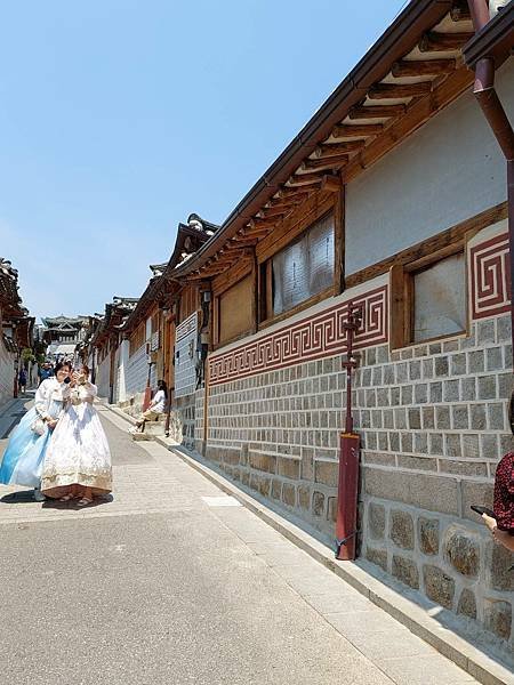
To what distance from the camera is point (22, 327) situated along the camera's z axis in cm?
3042

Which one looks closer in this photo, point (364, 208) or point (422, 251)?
point (422, 251)

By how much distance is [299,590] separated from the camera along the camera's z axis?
5223mm

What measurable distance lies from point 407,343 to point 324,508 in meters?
2.23

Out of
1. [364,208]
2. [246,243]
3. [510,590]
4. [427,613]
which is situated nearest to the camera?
[510,590]

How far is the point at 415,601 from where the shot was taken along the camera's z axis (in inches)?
183

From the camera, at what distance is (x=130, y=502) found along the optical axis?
8516 mm

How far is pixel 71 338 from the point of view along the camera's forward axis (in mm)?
71625

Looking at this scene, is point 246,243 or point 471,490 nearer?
point 471,490

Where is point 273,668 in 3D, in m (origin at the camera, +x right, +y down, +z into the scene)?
(0.10, 1.91, 3.76)

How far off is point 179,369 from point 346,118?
1112 centimetres

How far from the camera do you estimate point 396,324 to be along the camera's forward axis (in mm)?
5301

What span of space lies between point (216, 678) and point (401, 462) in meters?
2.24

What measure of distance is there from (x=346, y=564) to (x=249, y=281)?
513 cm

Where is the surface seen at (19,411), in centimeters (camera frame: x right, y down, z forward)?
(-887, 259, 2402)

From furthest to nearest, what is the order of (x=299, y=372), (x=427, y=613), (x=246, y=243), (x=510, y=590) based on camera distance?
(x=246, y=243)
(x=299, y=372)
(x=427, y=613)
(x=510, y=590)

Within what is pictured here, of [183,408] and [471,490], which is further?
[183,408]

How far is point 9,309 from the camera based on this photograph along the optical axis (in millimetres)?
22438

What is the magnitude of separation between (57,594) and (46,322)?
69235 millimetres

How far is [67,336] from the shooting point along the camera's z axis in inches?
2810

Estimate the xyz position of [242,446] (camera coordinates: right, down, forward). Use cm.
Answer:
(-22, 159, 978)

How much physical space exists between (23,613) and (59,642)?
2.08 ft

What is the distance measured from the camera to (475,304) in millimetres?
4242
